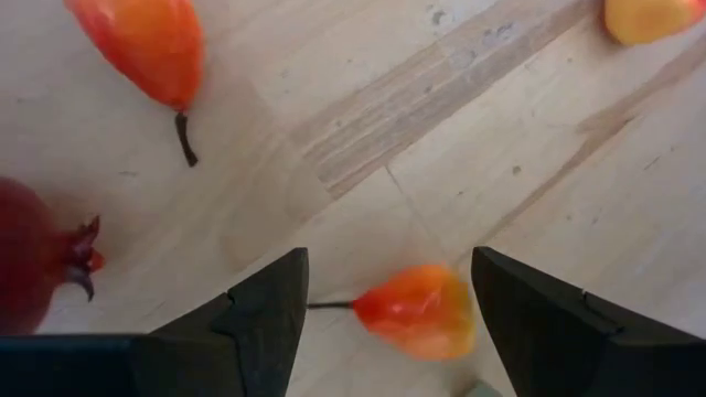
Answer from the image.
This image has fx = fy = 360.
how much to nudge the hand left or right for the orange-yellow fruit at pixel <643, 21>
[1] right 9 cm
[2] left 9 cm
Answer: [1]
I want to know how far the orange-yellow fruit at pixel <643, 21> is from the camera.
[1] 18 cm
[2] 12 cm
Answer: [2]
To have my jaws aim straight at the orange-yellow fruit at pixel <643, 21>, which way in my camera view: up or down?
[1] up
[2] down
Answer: [1]
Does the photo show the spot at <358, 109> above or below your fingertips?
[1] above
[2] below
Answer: [1]
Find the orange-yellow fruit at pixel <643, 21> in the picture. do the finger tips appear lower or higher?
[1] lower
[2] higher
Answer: [1]
